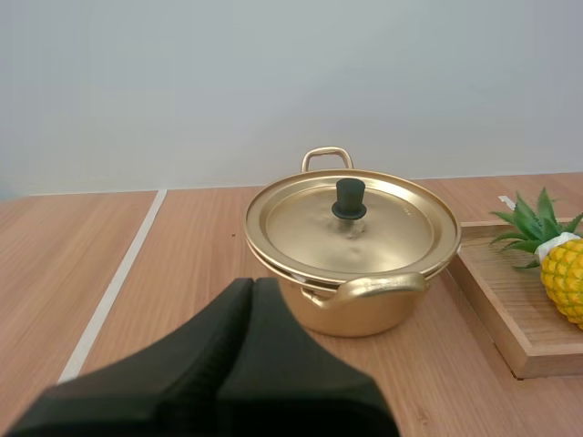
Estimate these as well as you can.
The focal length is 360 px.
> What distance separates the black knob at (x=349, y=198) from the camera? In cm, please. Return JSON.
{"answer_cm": 27.5}
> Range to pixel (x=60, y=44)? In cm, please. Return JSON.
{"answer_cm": 38.7}
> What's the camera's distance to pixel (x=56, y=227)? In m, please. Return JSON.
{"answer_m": 0.415}
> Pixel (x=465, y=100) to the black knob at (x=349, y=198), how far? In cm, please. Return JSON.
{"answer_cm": 28.0}
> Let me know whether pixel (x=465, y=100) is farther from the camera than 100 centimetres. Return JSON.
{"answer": false}
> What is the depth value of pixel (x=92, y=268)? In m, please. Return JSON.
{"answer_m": 0.352}
